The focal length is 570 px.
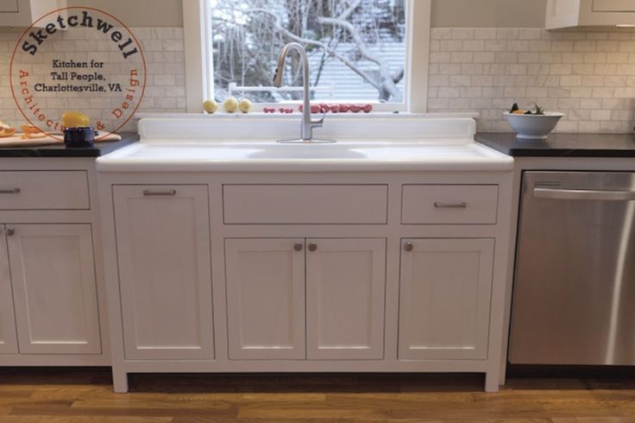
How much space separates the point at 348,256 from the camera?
6.87 ft

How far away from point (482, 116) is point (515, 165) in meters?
0.69

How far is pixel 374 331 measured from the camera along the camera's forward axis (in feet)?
7.11

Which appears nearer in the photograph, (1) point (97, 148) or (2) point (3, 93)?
(1) point (97, 148)

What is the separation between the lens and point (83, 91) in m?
2.65

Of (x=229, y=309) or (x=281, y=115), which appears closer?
(x=229, y=309)

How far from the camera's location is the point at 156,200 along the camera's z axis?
6.67 ft

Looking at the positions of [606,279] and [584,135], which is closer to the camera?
[606,279]

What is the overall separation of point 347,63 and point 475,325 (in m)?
1.35

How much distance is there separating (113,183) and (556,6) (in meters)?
1.99

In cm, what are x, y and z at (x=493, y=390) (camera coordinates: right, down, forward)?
(69, 70, 224)

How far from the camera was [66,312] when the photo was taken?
2.21 m

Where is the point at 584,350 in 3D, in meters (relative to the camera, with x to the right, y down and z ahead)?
(1.03, 0.54, 2.22)

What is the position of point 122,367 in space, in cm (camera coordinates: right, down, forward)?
(-75, 60, 221)

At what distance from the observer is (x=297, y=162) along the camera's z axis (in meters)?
1.99

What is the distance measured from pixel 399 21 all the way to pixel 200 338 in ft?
5.53

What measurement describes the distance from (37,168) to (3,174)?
0.13 meters

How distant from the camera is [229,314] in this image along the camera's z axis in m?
2.15

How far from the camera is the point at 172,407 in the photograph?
215 cm

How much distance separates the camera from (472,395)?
7.29ft

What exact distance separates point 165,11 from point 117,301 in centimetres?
132
